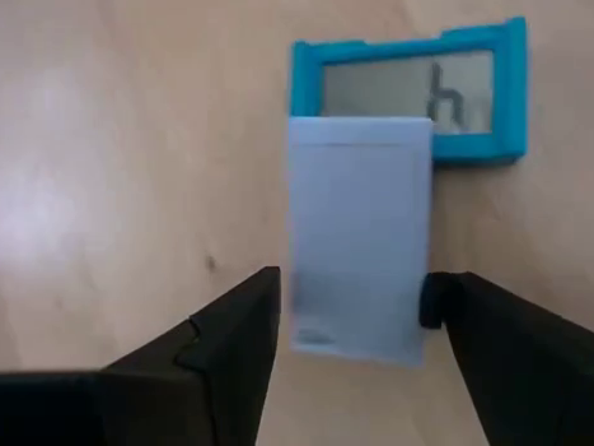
How far must the end effector travel sideways and vertically to aim directly at the white block near (x=358, y=236) in cm?
0.3 cm to the left, then 1.4 cm up
